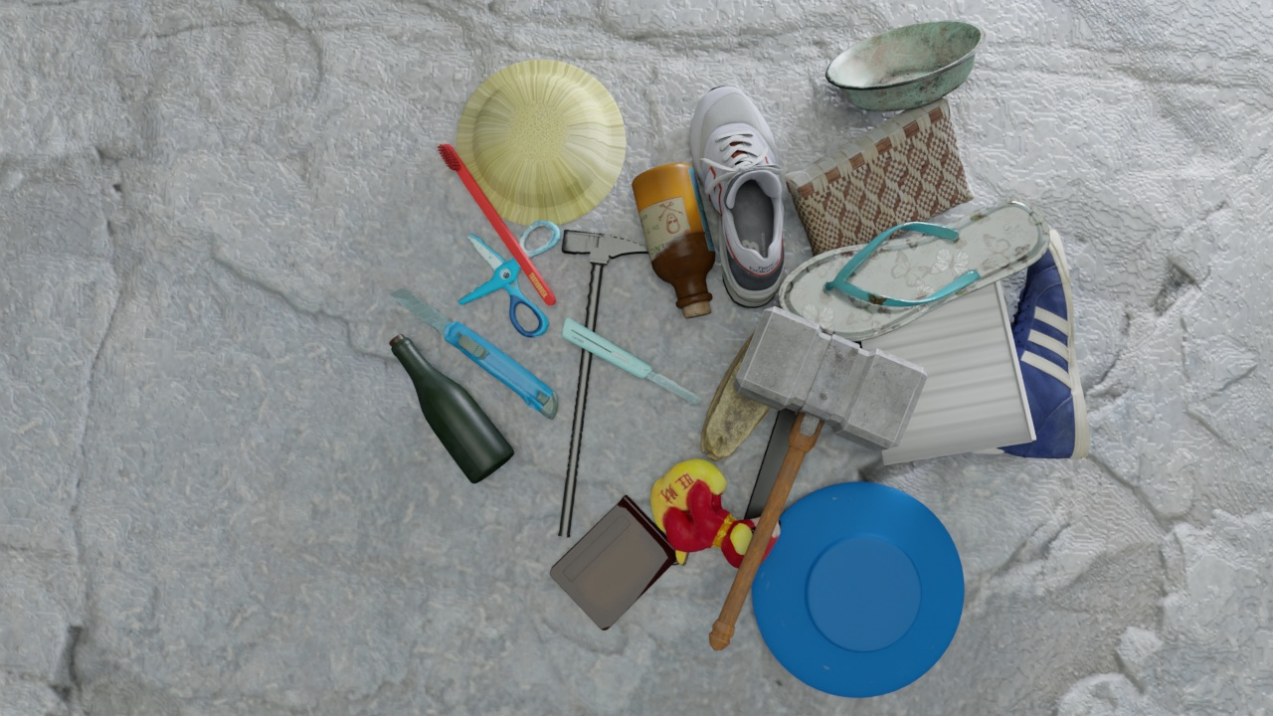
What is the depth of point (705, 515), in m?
0.903
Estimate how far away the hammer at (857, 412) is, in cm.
87.1
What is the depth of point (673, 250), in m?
0.918
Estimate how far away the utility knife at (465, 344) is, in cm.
97.4
